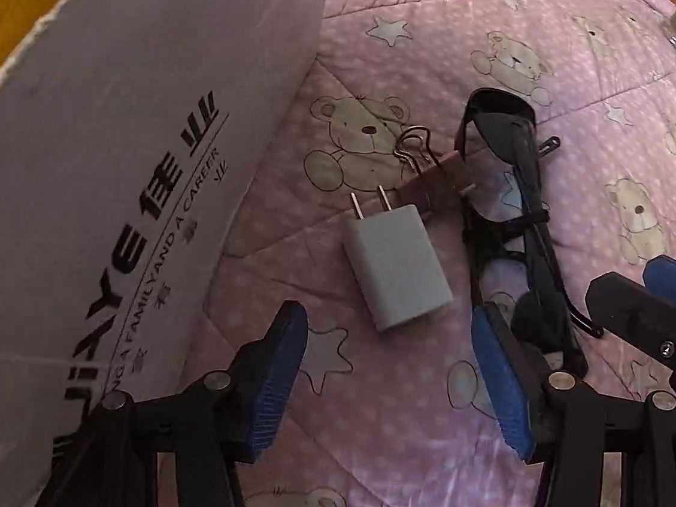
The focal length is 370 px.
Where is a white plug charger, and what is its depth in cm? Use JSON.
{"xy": [398, 266], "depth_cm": 14.5}
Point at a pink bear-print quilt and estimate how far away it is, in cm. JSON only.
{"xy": [597, 60], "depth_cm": 26.7}
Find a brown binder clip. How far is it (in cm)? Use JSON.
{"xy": [424, 166], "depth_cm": 18.0}
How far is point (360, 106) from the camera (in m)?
0.19
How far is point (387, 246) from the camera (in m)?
0.15
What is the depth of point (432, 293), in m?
0.14
